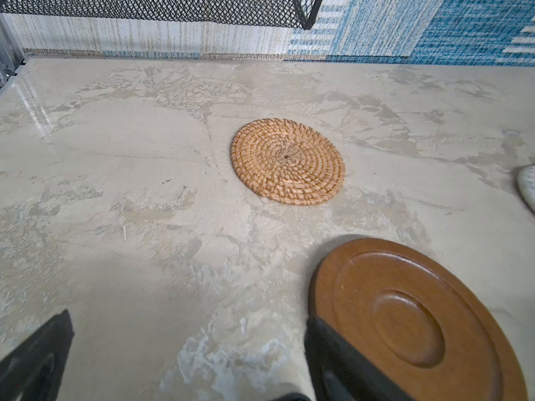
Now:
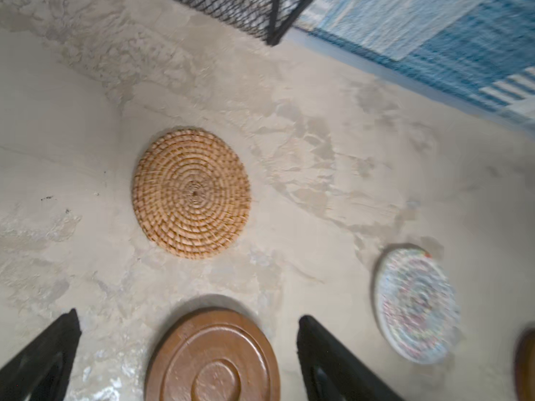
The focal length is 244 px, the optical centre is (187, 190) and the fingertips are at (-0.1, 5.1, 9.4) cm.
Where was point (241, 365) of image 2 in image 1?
[421, 296]
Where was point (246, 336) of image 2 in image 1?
[407, 259]
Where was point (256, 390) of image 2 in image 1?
[458, 323]
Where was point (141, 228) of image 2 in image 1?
[251, 189]
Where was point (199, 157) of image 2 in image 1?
[279, 133]
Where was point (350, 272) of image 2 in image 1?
[487, 197]
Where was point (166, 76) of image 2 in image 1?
[230, 98]
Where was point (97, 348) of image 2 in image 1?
[246, 297]
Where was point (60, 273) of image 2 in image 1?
[191, 233]
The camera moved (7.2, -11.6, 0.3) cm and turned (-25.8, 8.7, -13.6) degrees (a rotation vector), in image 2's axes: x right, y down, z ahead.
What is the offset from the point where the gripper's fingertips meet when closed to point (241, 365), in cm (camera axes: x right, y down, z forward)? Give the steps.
Match in image 1: (421, 296)
Lens distortion: small
Without the rotation = (421, 296) rotated by (25.8, -8.7, 13.6) degrees = (326, 213)
Disparity in y = 213 - 365 = -152 px
Pixels from centre = 213 - 190 = 23 px
Depth = (focal length * move down - pixels from centre * move ahead) / disparity = (244 * (-11.6) - 23 * 0.3) / (-152) = (-2830.4 - 6.9) / (-152) = -2837.3 / (-152) = 18.7 cm
Right of the camera ~ 4.2 cm
Down from the camera ~ 12.6 cm
From the fingertips = (right, down, depth) - fingertips = (4.2, 12.6, 18.7) - (-0.1, 5.1, 9.4) = (4.3, 7.5, 9.3) cm
Would the fingertips close on that exact spot? no
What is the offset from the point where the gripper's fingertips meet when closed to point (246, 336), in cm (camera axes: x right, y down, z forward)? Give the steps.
Match in image 1: (407, 259)
Lens distortion: small
Without the rotation = (407, 259) rotated by (25.8, -8.7, 13.6) degrees = (331, 185)
Disparity in y = 185 - 336 = -151 px
Pixels from centre = 185 - 190 = -5 px
Depth = (focal length * move down - pixels from centre * move ahead) / disparity = (244 * (-11.6) - (-5) * 0.3) / (-151) = (-2830.4 - (-1.5)) / (-151) = -2828.9 / (-151) = 18.7 cm
Right of the camera ~ 4.6 cm
Down from the camera ~ 10.5 cm
From the fingertips = (right, down, depth) - fingertips = (4.6, 10.5, 18.7) - (-0.1, 5.1, 9.4) = (4.7, 5.4, 9.3) cm
Would the fingertips close on that exact spot? no
